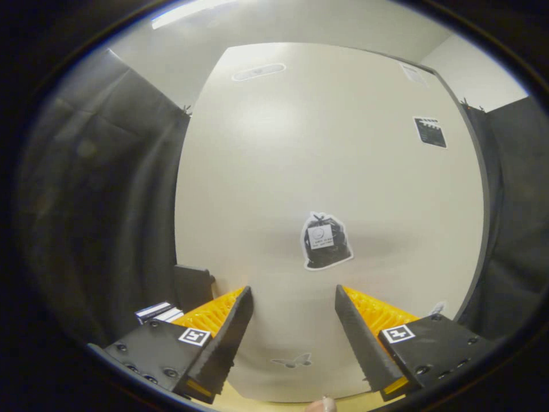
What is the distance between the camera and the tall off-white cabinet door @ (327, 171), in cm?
14.8 cm

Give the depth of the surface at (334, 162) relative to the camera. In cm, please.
14.8 cm

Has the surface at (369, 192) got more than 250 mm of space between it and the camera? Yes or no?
No

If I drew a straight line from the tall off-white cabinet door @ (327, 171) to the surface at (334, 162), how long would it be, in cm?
1.2 cm

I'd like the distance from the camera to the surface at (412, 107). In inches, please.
5.4 in

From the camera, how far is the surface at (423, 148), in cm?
13.1 cm

